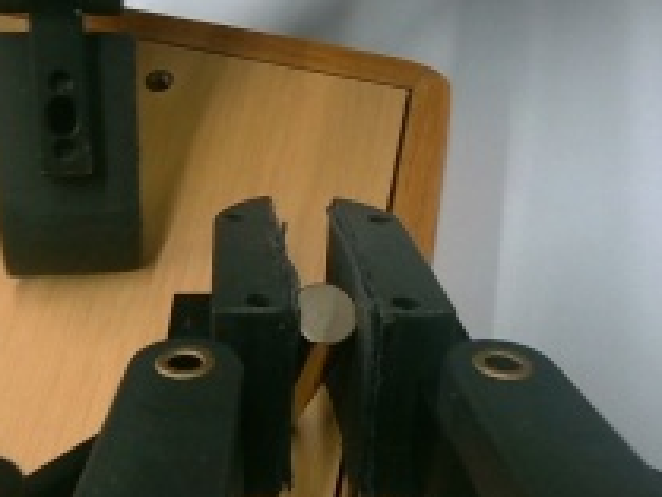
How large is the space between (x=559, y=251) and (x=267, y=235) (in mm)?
70

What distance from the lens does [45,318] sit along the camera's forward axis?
0.359ft

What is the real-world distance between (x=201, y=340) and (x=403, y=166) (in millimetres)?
73

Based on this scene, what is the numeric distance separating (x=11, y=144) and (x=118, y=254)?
27 millimetres

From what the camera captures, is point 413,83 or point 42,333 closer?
point 42,333

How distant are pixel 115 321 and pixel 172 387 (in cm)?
4.6

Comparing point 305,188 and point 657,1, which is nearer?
point 305,188

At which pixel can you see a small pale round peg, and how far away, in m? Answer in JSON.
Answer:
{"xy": [321, 311], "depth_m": 0.092}

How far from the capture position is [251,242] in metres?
0.096

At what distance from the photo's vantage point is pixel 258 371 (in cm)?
8.1

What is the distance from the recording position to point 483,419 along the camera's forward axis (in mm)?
68

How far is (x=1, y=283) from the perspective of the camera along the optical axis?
0.368 feet

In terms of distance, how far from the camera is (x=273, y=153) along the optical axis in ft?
0.451

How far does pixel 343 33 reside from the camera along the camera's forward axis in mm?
219

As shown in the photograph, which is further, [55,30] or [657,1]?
[657,1]

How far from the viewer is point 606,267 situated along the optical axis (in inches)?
5.41

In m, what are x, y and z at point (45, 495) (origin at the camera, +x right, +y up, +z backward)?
(-0.027, -0.023, -0.061)

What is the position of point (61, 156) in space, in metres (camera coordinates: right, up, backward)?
(-0.046, 0.016, -0.115)
